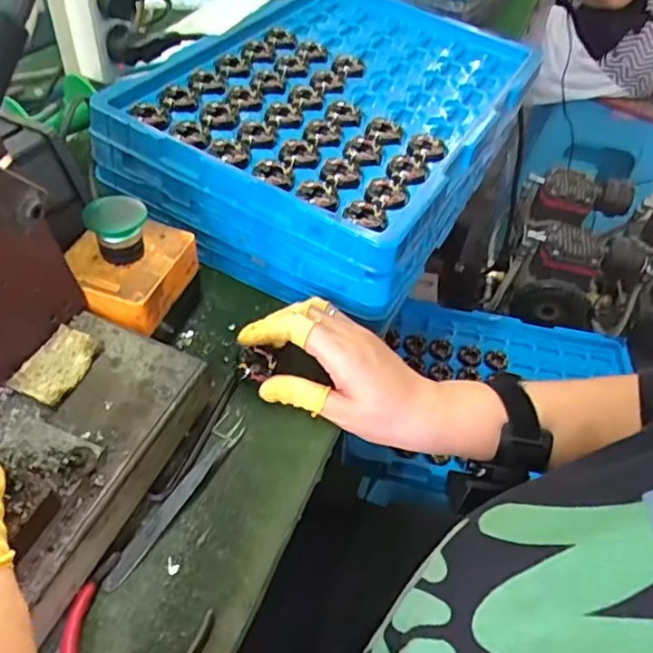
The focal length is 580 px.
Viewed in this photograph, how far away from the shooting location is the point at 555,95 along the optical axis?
52.01 inches

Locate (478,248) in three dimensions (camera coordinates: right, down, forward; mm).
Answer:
(391, -200, 1494)

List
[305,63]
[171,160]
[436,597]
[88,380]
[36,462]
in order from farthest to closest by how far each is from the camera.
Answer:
[305,63] → [171,160] → [88,380] → [36,462] → [436,597]

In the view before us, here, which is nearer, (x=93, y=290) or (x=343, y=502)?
(x=93, y=290)

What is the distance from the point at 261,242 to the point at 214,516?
198mm

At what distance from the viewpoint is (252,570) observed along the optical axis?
33.2 centimetres

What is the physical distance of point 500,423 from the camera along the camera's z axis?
38.4cm

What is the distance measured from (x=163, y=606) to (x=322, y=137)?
357mm

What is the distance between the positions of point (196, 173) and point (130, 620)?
295 mm

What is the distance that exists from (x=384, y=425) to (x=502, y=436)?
8.2cm

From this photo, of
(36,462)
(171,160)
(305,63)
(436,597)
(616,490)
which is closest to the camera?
(616,490)

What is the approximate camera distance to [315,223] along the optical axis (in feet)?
1.307

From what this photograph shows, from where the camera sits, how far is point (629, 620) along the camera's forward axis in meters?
0.185

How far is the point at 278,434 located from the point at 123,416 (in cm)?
10.4

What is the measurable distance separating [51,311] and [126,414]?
3.34 inches

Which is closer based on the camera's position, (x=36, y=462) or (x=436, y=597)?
(x=436, y=597)

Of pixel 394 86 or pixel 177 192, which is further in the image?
pixel 394 86

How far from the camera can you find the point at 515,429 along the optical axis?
0.386 metres

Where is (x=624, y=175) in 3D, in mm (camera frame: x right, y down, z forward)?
(774, -392, 1508)

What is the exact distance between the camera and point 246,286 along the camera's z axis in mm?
474

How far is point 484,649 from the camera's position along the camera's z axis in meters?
0.214

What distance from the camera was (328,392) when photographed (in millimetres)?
388

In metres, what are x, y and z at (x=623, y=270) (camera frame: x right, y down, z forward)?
(0.458, -0.086, 0.895)
